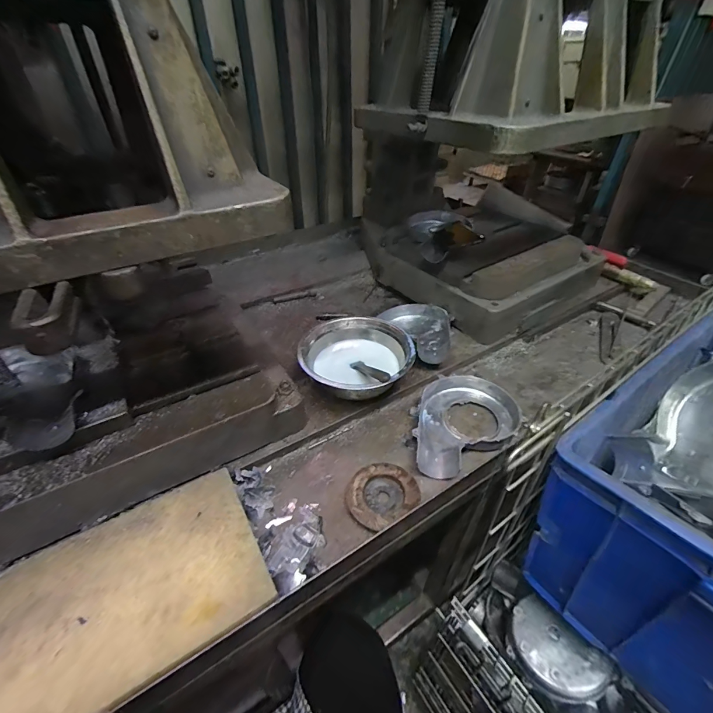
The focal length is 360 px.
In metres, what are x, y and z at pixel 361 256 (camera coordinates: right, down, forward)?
(0.014, -0.290, 1.052)

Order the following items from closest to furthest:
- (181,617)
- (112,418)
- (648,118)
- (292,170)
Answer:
1. (181,617)
2. (112,418)
3. (648,118)
4. (292,170)

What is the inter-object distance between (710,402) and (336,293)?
0.71m

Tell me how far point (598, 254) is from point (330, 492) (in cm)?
82.7

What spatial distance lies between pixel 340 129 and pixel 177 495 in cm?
137.9

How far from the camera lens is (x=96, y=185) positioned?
0.46 meters

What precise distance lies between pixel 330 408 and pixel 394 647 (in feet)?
2.52

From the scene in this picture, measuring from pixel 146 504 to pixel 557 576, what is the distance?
55.3 centimetres

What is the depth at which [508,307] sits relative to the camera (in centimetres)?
69.4

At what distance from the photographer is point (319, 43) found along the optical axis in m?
1.16

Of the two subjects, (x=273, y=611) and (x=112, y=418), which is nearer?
(x=273, y=611)

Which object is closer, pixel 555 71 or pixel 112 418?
pixel 112 418

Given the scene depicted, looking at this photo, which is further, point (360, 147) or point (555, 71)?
point (360, 147)

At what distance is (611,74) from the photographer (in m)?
0.60

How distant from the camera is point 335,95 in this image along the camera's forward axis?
1279 millimetres

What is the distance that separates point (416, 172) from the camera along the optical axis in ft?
3.06

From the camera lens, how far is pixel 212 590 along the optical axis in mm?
366

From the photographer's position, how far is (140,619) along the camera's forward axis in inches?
13.59

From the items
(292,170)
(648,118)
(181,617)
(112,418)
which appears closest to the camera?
(181,617)

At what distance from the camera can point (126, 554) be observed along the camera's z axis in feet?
1.30

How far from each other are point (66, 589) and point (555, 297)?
90.9 cm

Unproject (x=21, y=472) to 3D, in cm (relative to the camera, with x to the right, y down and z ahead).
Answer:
(-37.3, 12.9, 40.3)

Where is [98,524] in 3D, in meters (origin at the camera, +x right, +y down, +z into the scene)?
(-0.311, 0.202, 0.437)
